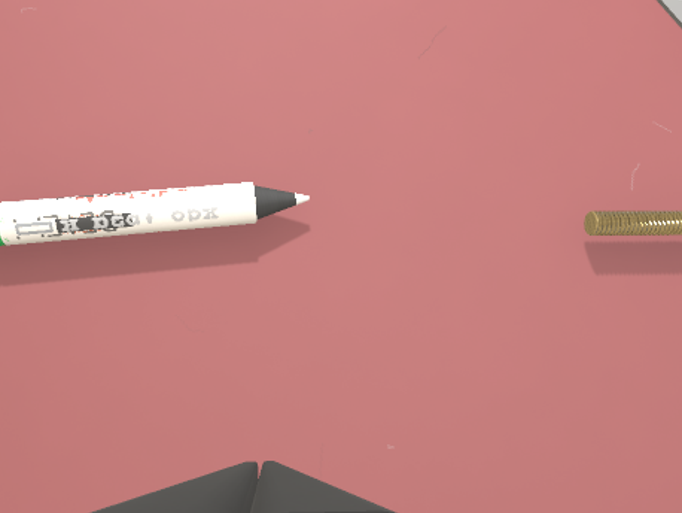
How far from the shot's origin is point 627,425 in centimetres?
24.7

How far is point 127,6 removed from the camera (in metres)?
0.285

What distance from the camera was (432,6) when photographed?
1.013 ft

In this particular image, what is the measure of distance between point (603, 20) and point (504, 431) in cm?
20.4

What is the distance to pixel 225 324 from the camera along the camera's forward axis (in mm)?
239

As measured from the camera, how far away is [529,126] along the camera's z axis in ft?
0.955

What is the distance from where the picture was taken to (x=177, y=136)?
0.869 feet

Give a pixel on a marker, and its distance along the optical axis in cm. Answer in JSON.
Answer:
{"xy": [121, 213], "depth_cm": 23.3}

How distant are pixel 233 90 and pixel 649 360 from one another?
0.655 ft

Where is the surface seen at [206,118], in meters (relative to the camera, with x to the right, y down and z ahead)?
(-0.057, -0.058, 0.270)

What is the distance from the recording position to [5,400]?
0.713 ft

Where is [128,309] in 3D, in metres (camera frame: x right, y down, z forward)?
(-0.079, 0.020, 0.235)

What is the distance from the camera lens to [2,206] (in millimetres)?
227
